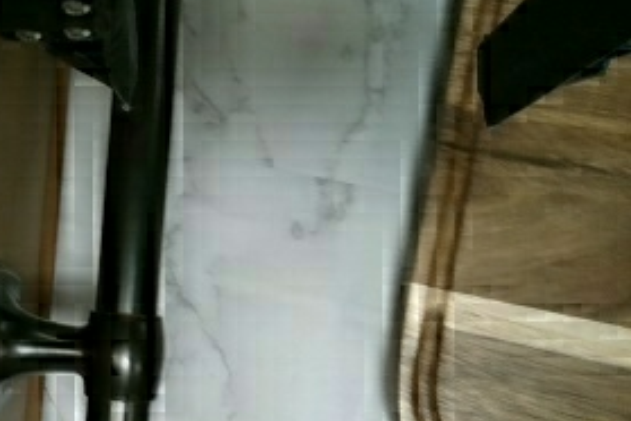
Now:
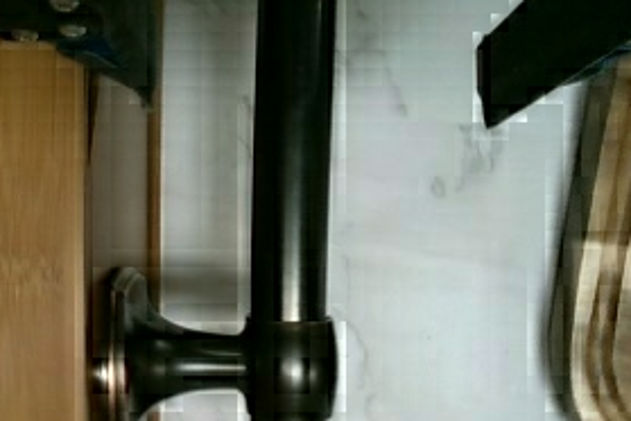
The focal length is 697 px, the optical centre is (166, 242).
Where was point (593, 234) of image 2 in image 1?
[421, 275]
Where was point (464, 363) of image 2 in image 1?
[314, 388]
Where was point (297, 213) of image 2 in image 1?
[133, 224]
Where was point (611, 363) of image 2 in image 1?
[435, 395]
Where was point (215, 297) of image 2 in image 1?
hidden
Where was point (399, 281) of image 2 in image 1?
[260, 311]
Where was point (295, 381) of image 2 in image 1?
[124, 364]
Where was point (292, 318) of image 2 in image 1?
[126, 310]
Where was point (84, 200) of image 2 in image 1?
out of view
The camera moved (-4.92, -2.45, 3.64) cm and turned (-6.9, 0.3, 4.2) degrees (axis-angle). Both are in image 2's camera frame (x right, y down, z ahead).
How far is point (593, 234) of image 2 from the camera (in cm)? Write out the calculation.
Match in image 1: (421, 275)
Lens distortion: small
Corrected for the turn = (421, 275) rotated by (6.9, -0.3, -4.2) degrees = (416, 172)
Disparity in x = 416 - 593 = -177 px
Pixels from centre = 416 - 166 = 250 px
Depth = (focal length · move right - pixels from centre · move ahead) / disparity = (697 · (-4.92) - 250 · 3.64) / (-177) = (-3429.24 - 910) / (-177) = -4339.24 / (-177) = 24.5 cm
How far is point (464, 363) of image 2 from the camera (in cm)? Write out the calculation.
Match in image 1: (314, 388)
Lens distortion: small
Corrected for the turn = (314, 388) rotated by (6.9, -0.3, -4.2) degrees = (315, 291)
Disparity in x = 315 - 464 = -149 px
Pixels from centre = 315 - 166 = 149 px
Depth = (focal length · move right - pixels from centre · move ahead) / disparity = (697 · (-4.92) - 149 · 3.64) / (-149) = (-3429.24 - 542.36) / (-149) = -3971.6 / (-149) = 26.7 cm
